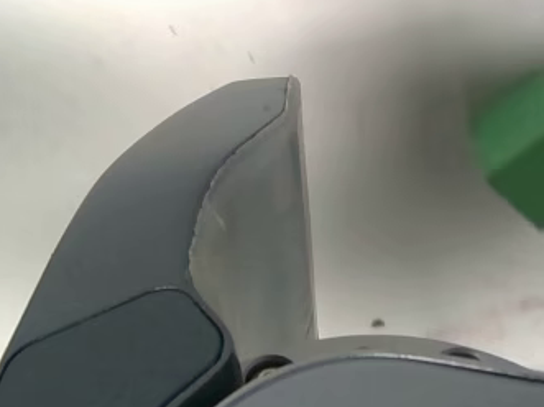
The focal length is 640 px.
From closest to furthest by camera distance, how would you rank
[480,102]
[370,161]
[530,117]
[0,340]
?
[530,117] → [480,102] → [370,161] → [0,340]

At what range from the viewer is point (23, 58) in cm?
27.0

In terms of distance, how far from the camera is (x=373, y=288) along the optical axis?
339 mm

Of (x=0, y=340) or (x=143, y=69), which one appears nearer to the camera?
(x=143, y=69)

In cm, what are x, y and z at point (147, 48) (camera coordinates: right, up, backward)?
(-5.2, 6.4, -26.2)

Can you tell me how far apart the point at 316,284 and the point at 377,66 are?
12.8 cm

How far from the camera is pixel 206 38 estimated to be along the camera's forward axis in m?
0.257

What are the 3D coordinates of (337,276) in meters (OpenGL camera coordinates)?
(0.034, -0.037, -0.335)

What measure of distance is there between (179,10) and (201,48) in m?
0.018

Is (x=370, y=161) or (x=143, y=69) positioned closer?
(x=143, y=69)

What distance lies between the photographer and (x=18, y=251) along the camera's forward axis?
34.2 cm

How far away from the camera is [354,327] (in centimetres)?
35.9

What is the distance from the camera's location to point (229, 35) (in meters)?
0.256

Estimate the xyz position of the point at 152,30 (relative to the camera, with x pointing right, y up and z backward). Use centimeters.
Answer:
(-4.9, 7.1, -25.7)

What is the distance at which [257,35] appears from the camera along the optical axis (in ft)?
0.835

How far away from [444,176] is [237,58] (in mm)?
109

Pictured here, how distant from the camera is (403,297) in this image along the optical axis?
1.120 ft

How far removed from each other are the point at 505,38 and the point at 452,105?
0.036 meters

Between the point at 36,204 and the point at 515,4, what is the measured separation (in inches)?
9.36

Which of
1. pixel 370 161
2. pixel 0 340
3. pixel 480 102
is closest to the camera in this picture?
pixel 480 102

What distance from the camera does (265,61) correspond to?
10.31 inches

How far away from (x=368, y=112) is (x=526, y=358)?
7.34 inches
